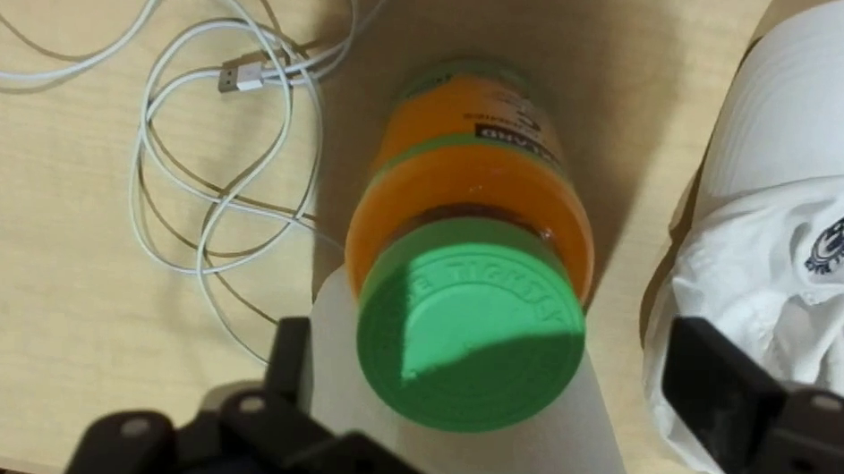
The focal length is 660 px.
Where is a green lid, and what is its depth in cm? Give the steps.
Position in the image: (470, 316)
Edge pixels: (358, 324), (584, 324)
Apparent size = 584 - 358 = 226 px
Real size ≈ 6.7 cm
Depth = focal length · real size / apparent size = 660 · 6.7 / 226 = 19.6 cm
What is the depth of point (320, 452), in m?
0.095
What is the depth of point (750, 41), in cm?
32.0
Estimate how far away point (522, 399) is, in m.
0.206
